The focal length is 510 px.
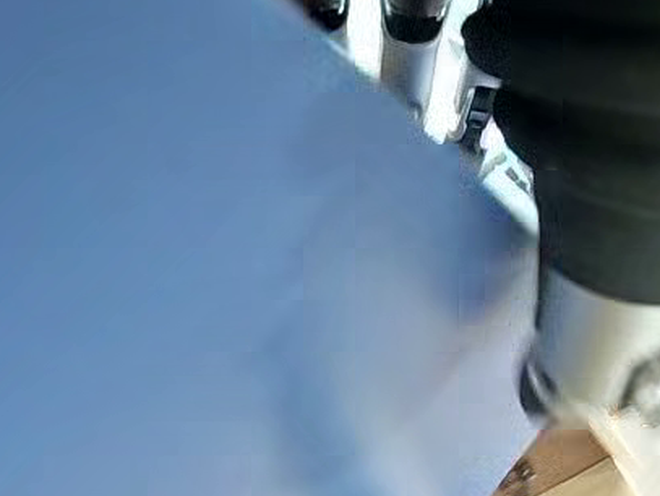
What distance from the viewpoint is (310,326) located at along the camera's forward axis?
121mm

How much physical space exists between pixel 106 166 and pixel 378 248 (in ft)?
0.16

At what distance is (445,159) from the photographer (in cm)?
9.0

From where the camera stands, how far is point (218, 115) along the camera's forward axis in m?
0.08

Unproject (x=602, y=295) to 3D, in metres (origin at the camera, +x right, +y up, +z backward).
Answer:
(0.043, -0.008, -0.078)

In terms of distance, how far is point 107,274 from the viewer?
8.1 cm

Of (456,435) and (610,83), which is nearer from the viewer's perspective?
(610,83)

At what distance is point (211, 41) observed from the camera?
0.06 metres

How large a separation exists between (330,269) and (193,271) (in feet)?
0.10

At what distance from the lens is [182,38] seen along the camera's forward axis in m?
0.06

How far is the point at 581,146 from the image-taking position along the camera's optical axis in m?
0.07

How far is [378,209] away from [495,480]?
0.459 ft

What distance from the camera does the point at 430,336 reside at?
0.394 feet

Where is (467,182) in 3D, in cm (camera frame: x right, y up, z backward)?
(2.6, 1.2, -9.4)

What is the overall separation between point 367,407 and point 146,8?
0.10m

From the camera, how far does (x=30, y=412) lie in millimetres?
84

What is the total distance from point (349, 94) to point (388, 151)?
1.3 centimetres

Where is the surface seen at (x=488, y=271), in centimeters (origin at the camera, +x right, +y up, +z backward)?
(3.7, -0.5, -11.4)

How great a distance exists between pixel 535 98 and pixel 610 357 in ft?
0.14

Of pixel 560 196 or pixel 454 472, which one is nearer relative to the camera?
pixel 560 196

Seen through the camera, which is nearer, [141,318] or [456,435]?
[141,318]

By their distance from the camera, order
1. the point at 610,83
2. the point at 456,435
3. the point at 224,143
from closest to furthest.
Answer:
the point at 610,83 < the point at 224,143 < the point at 456,435

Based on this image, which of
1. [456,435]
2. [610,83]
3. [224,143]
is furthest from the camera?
[456,435]
